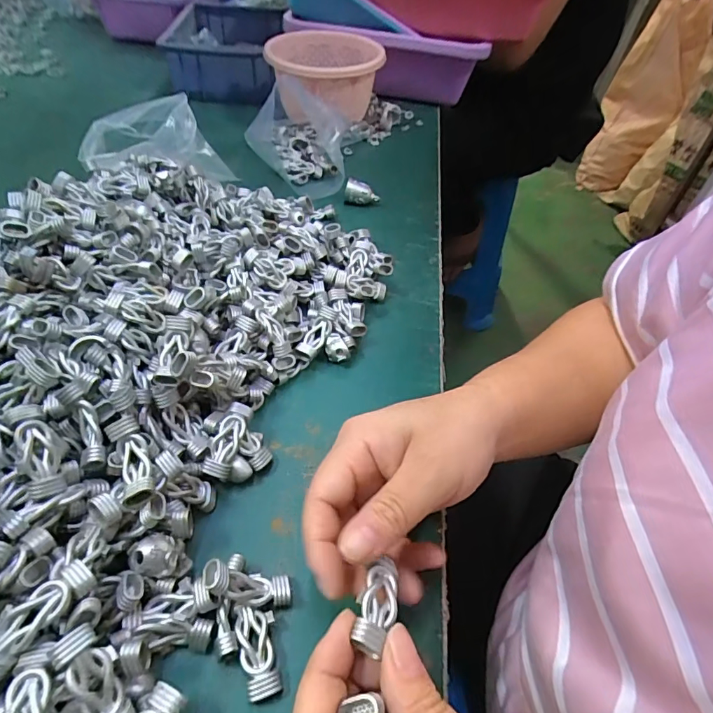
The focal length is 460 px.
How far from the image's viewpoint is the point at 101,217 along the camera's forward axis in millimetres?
330

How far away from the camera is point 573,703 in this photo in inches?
7.82

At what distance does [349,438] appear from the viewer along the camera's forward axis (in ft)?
0.737

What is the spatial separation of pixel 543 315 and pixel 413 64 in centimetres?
115.3

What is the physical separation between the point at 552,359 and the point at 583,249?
1.650 m

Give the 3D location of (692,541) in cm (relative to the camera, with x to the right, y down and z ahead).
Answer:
(13.5, 7.4, 18.5)

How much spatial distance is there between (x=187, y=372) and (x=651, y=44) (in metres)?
1.843

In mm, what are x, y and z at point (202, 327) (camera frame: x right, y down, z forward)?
(-102, -19, 306)

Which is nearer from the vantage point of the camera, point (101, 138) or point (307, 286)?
point (307, 286)

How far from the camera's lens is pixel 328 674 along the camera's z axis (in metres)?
0.161

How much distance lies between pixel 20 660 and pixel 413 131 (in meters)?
0.653

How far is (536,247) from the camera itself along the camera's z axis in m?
1.625

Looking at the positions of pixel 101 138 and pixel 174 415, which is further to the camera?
pixel 101 138

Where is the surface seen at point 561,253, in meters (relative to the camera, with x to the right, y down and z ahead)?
(0.739, -0.373, 1.663)

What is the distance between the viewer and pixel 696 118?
1312mm

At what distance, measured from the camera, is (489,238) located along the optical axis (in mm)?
1204

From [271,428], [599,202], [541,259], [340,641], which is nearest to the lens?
[340,641]

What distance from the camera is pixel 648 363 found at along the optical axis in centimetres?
23.2

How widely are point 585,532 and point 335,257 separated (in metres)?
0.275

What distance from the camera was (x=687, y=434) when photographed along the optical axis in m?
0.190

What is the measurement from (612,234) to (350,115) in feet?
5.069

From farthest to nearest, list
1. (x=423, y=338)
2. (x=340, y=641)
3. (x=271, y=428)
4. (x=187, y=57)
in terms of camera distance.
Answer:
(x=187, y=57) > (x=423, y=338) > (x=271, y=428) > (x=340, y=641)
